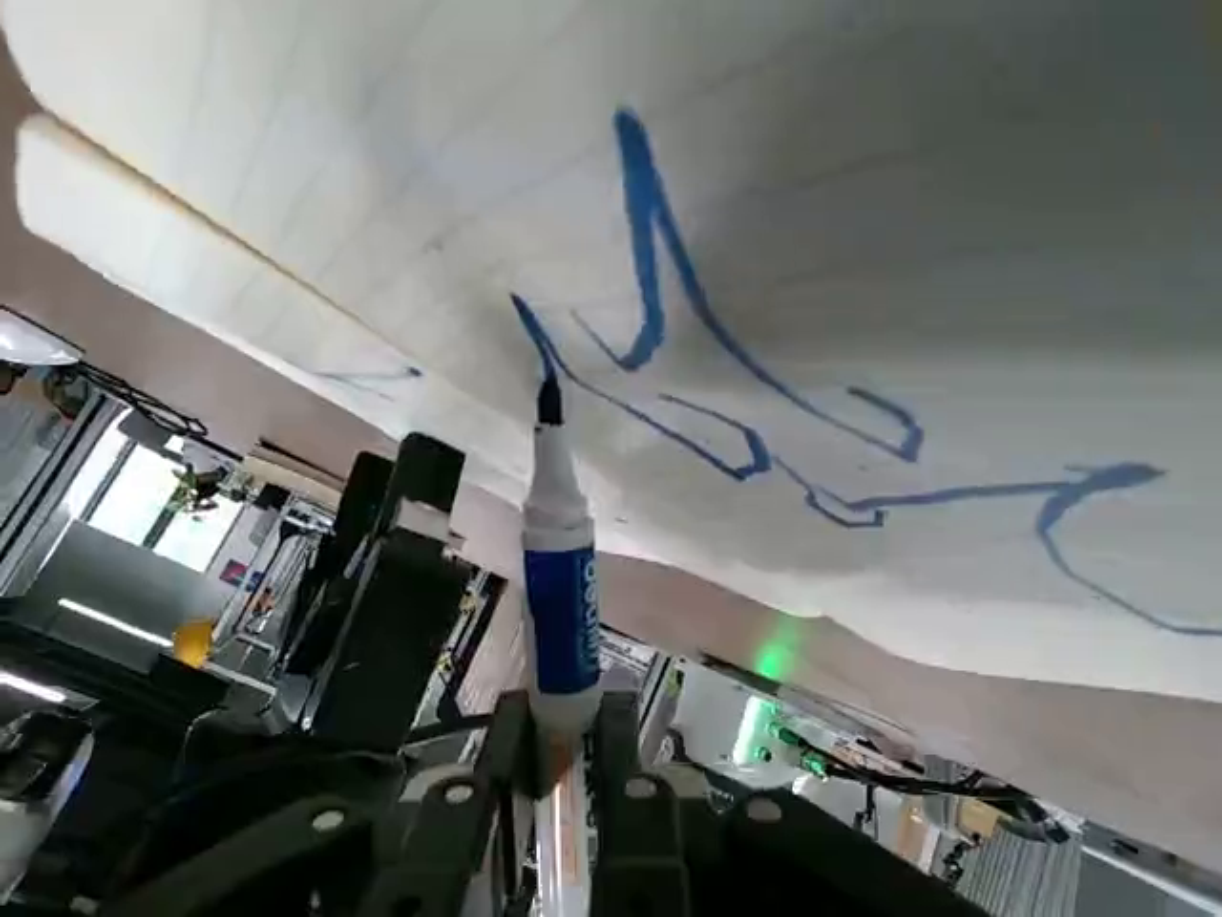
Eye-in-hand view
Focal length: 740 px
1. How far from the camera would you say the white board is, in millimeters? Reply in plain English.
Seen from the camera, the white board lies at a depth of 73mm.
